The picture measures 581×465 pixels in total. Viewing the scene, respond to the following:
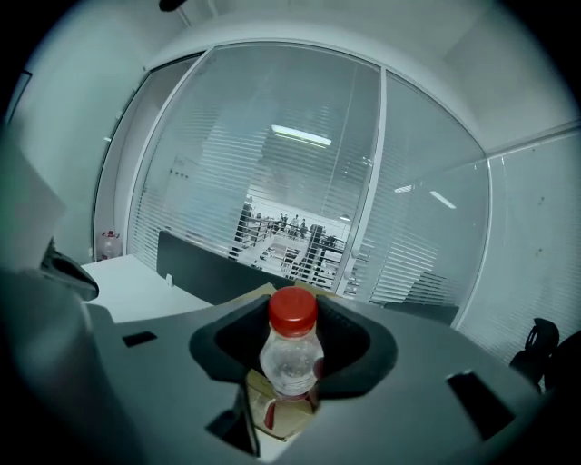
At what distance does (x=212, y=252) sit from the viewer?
51.3 cm

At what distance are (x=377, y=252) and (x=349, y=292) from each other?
8.32 inches

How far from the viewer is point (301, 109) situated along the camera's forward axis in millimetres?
523

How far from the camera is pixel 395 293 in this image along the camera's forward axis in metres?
0.53

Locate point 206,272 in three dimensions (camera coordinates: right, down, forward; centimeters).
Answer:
(-36.4, 19.0, 51.5)

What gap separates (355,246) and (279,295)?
0.49 meters

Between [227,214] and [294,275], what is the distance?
0.40m

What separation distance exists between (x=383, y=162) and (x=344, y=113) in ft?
0.97

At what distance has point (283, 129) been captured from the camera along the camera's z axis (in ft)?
1.75

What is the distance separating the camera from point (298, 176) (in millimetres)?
547

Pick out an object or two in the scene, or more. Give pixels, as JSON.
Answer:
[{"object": "red-capped bottle", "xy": [292, 350]}]

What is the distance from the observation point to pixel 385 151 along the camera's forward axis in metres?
0.51

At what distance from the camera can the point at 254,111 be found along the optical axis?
0.53 metres

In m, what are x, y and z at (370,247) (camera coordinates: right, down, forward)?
(0.332, 0.080, 0.527)

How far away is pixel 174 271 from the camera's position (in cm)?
51.8
